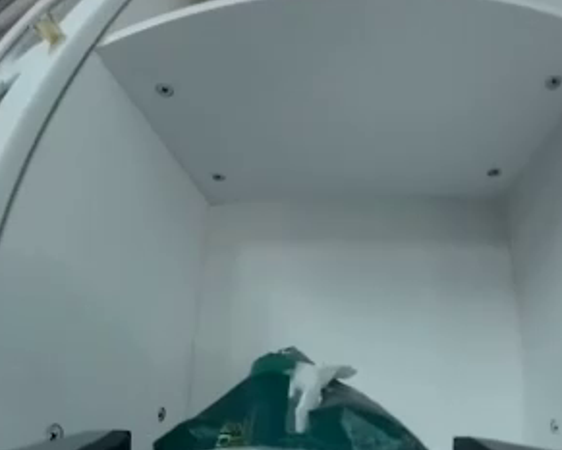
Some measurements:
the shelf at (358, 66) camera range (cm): 22.8
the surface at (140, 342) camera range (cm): 23.0
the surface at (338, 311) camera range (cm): 32.1
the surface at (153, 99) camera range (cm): 25.3
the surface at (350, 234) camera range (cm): 36.2
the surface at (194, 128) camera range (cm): 29.2
